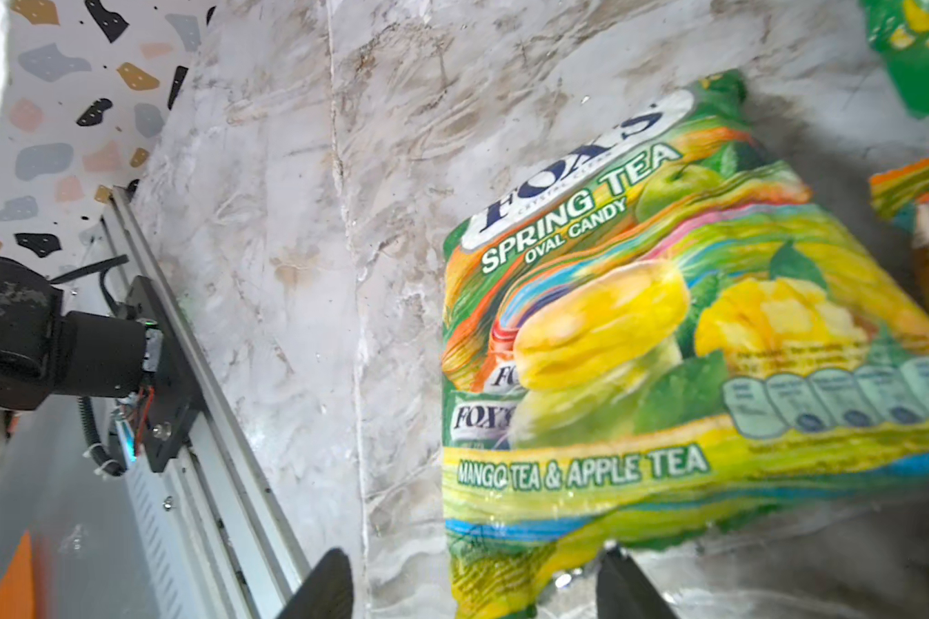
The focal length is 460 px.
Query: Work out how much the end effector should move sideways and vertically to point at the green-yellow pouch located at (681, 356).
Result: 4.6 centimetres right / 3.2 centimetres up.
Query: Report the depth value at the green-yellow pouch located at (681, 356).
Result: ~10.6 centimetres.
